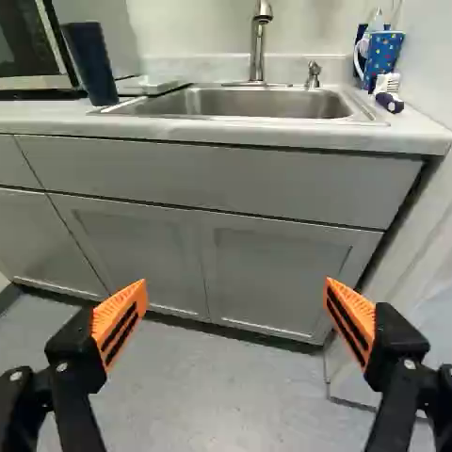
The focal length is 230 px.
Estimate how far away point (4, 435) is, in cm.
7.8
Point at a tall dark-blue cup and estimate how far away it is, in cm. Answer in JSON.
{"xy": [89, 63], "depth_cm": 52.0}
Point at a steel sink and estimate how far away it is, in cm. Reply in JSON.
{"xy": [234, 104], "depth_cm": 81.9}
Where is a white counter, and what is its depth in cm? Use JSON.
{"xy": [8, 116], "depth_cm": 53.1}
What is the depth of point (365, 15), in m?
0.71
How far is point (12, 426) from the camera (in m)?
0.08
